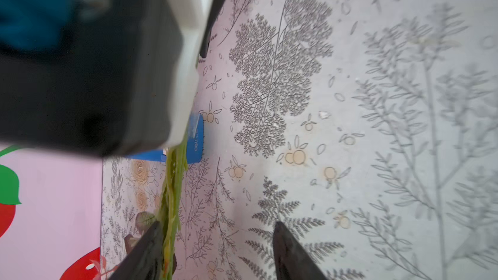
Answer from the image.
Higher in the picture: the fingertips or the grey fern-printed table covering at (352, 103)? the grey fern-printed table covering at (352, 103)
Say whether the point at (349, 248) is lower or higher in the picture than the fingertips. lower
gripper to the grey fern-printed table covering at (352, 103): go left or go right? right
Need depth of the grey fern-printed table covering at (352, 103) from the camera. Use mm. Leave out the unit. 138
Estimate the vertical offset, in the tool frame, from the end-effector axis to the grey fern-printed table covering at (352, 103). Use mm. 33 up
